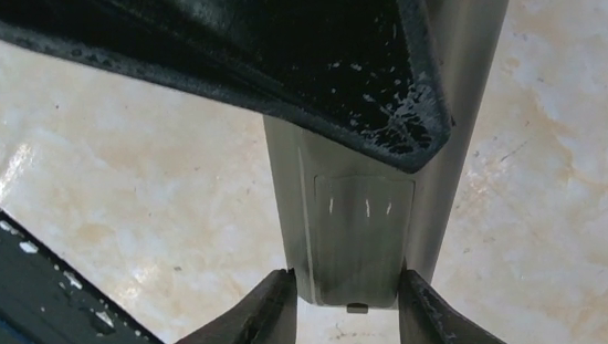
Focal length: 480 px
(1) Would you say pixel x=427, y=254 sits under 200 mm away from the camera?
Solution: Yes
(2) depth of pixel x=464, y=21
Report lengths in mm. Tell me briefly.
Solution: Approximately 83 mm.
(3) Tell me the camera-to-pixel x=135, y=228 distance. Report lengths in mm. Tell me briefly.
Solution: It's 292 mm away.
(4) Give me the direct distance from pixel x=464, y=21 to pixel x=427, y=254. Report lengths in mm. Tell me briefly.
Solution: Roughly 73 mm.
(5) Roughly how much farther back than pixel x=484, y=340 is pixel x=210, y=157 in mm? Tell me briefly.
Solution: 188 mm behind.
